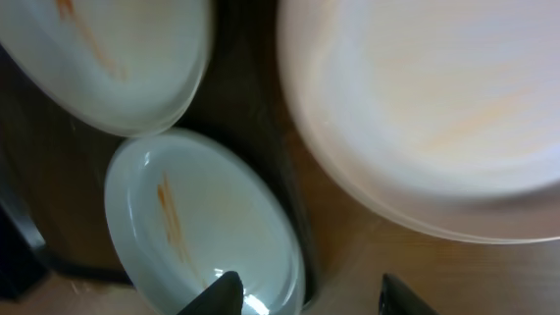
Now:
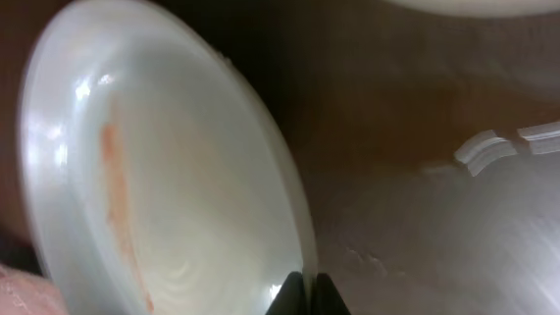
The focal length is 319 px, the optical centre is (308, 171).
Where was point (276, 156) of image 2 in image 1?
[143, 204]
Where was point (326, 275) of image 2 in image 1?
on the gripper
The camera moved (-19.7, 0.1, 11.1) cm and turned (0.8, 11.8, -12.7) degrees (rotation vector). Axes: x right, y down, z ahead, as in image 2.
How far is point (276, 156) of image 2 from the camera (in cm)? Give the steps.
Match in image 1: (143, 204)
Lens distortion: small
Without the rotation = (143, 204) rotated by (-0.8, -11.8, 12.7) degrees = (44, 163)
Disparity in x = 44 − 276 = -232 px
Pixels from centre = 44 − 308 = -264 px
Depth = (focal length × move right − pixels from centre × move ahead) / disparity = (319 × (-19.7) − (-264) × 11.1) / (-232) = (-6284.3 − (-2930.4)) / (-232) = -3353.9 / (-232) = 14.5 cm
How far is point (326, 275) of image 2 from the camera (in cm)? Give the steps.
Match in image 1: it moves with the camera, so can't triangulate
Depth by eye ≈ 8.9 cm
